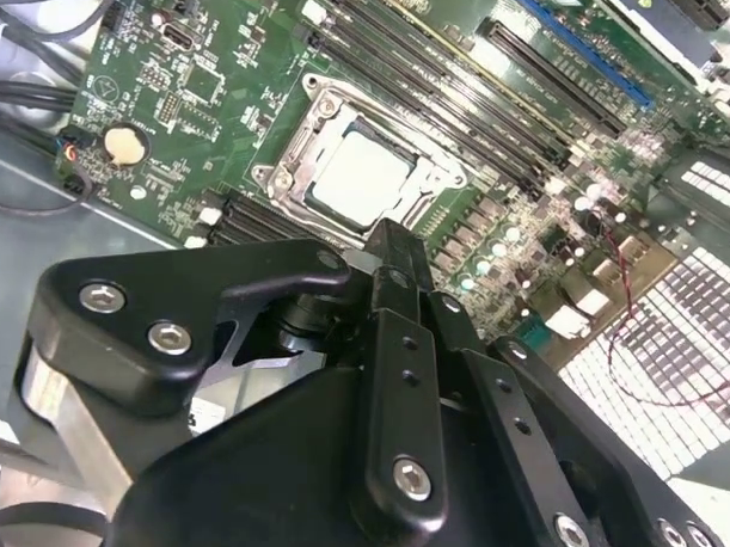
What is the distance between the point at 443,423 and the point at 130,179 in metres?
0.24

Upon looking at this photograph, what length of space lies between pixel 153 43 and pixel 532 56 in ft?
0.60

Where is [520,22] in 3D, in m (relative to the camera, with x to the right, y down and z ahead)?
(0.075, -0.121, 0.226)

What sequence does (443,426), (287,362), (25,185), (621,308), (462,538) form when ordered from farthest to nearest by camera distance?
1. (621,308)
2. (25,185)
3. (287,362)
4. (443,426)
5. (462,538)

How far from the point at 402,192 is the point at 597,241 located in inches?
4.97

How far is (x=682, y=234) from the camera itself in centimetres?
25.8

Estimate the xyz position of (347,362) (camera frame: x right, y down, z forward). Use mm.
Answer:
(-4, 19, 102)

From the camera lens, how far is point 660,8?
16.3 centimetres

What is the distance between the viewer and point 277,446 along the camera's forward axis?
67 millimetres

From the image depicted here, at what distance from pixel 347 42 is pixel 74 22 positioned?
0.451ft

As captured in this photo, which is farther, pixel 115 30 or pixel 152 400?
pixel 115 30

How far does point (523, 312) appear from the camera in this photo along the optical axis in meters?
0.30

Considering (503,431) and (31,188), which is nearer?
(503,431)

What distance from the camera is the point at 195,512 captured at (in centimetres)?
5.3

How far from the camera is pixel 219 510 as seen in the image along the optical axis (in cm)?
5.5

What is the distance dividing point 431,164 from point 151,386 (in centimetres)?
21.6

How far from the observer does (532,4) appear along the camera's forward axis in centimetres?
21.6

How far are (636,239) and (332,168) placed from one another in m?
0.18

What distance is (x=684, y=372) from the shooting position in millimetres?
225

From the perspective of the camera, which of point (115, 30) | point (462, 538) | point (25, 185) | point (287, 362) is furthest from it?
point (25, 185)

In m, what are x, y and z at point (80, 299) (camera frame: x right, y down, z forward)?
(-0.041, 0.004, 0.068)

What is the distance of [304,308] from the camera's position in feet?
0.35
